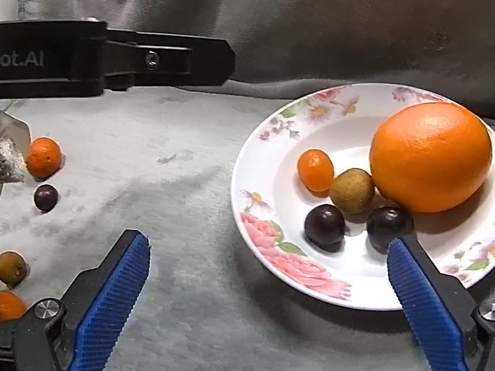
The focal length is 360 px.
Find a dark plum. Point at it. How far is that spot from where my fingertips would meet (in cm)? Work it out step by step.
Where the fingertips would meet: at (268, 240), depth ≈ 12.9 cm
Dark plum: at (326, 227), depth ≈ 19.0 cm
Forward = object depth - fingertip depth = 19.0 - 12.9 = 6.1 cm
Right of the fingertips ≈ 3.2 cm
Down from the fingertips ≈ 1.0 cm
Straight-line distance = √(forward² + right² + down²) = √(6.1² + 3.2² + 1.0²) = 7.0 cm
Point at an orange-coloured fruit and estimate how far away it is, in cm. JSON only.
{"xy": [432, 151], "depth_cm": 16.7}
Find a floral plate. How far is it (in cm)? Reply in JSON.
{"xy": [467, 237], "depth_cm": 16.8}
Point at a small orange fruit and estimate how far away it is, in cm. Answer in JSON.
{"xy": [46, 156], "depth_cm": 29.0}
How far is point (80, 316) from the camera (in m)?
0.069
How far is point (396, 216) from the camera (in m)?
0.181
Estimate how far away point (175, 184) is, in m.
0.263
